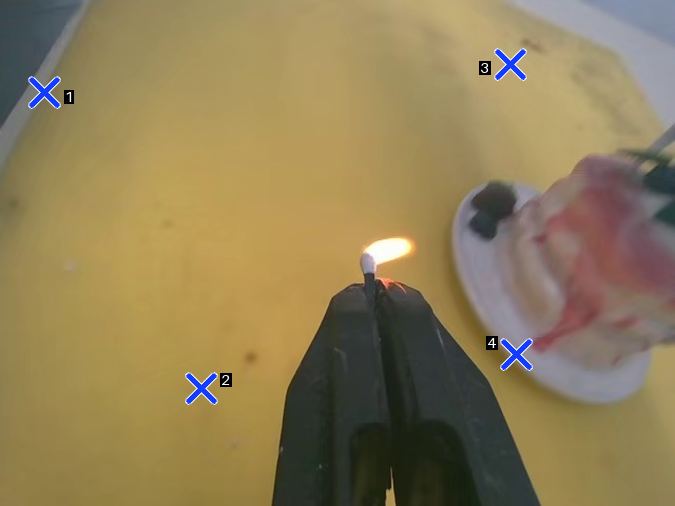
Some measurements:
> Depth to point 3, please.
around 14.6 inches
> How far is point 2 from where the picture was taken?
around 5.2 inches
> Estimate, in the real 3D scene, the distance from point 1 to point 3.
around 14.1 inches
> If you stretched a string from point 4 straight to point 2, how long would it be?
around 5.0 inches
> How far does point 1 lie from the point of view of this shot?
around 6.4 inches
